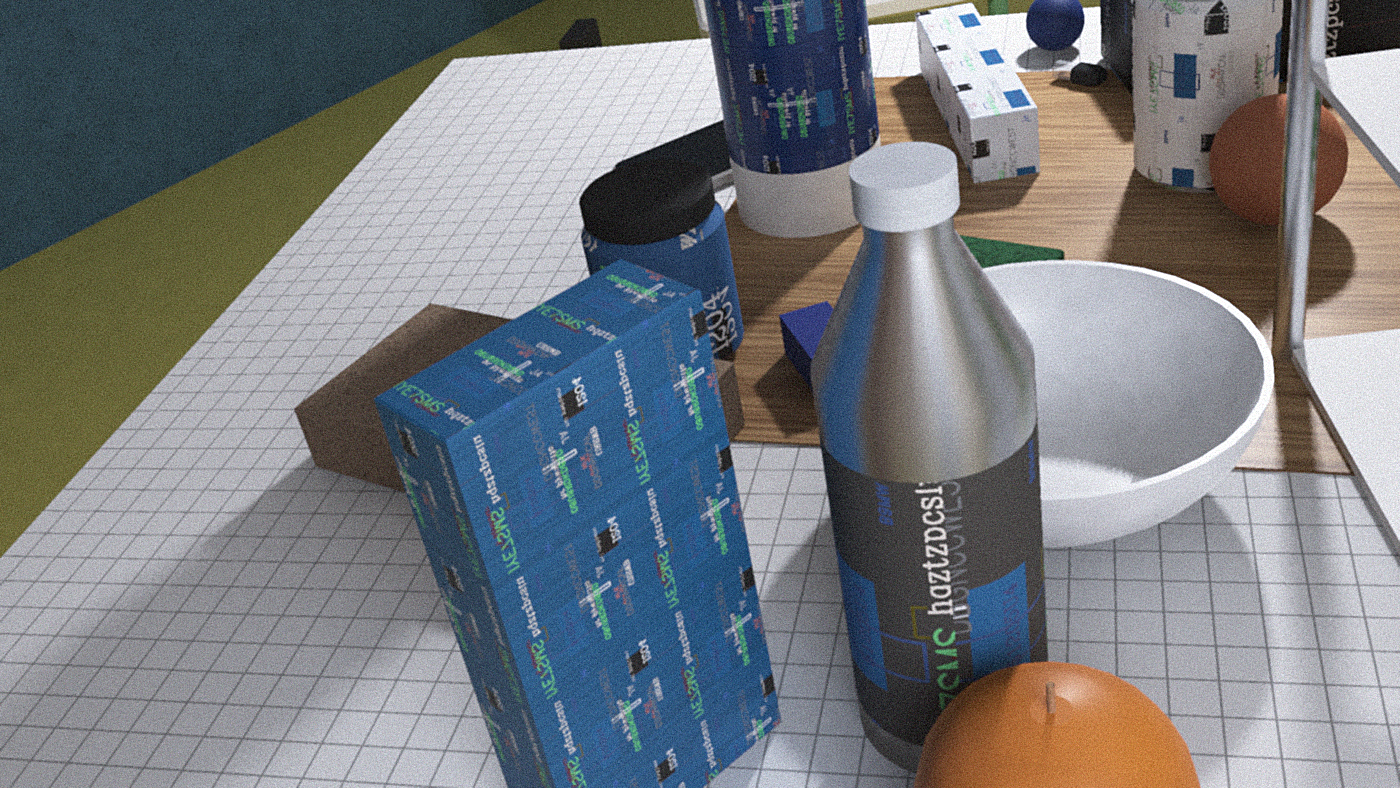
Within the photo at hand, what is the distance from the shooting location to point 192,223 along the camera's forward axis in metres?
2.895

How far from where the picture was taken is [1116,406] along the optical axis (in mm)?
642

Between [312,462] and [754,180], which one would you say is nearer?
[312,462]

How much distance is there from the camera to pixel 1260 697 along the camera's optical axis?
0.504m

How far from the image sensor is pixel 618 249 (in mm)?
690

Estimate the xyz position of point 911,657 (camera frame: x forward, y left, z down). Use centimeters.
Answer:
(46.9, -6.8, 8.5)

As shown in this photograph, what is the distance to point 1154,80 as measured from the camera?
2.559 feet

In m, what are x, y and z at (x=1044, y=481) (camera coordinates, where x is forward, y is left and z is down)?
(0.612, -0.145, 0.037)

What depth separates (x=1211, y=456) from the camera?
526 millimetres

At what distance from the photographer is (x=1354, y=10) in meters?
0.880

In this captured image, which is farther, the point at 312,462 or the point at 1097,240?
the point at 1097,240

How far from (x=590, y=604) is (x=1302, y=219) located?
0.369 metres

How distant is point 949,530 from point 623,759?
0.133 meters

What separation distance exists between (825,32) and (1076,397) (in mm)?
250

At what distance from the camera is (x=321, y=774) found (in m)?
0.547

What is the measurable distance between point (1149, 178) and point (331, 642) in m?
0.506

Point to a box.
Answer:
[978,94]

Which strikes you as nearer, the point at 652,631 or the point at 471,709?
the point at 652,631
